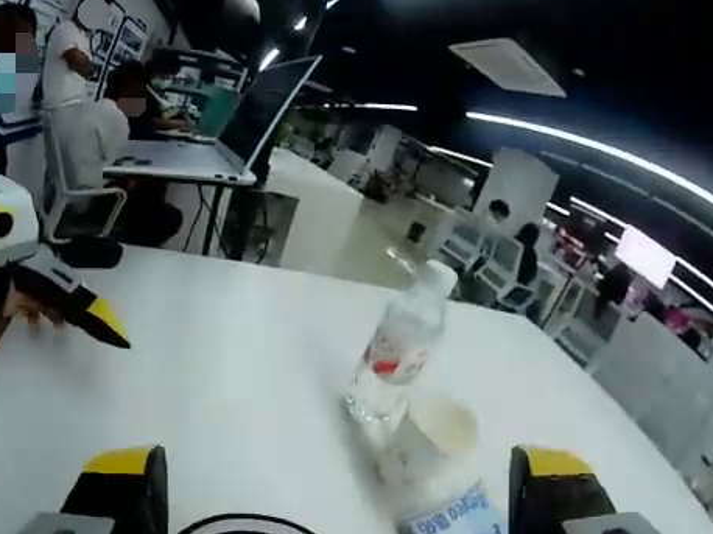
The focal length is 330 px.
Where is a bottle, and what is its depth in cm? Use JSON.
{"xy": [411, 326], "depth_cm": 28.0}
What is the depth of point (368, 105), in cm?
487.4
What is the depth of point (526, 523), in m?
0.063
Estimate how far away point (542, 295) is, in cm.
300.2
